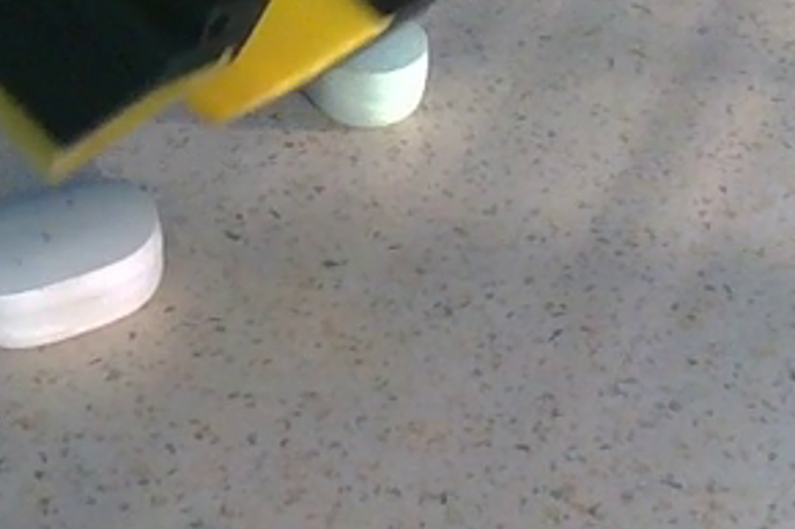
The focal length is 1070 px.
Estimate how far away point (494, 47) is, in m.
0.393
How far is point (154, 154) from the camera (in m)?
0.345
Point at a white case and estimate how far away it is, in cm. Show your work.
Position in the image: (50, 264)
Endpoints: (35, 193), (70, 334)
Size in pixels = √((70 − 35)² + (334 − 193)²) = 145 px
True size ≈ 4.0 cm
Depth = focal length × true size / size in pixels = 1070 × 4.0 / 145 = 29.5 cm
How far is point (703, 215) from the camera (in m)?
0.334
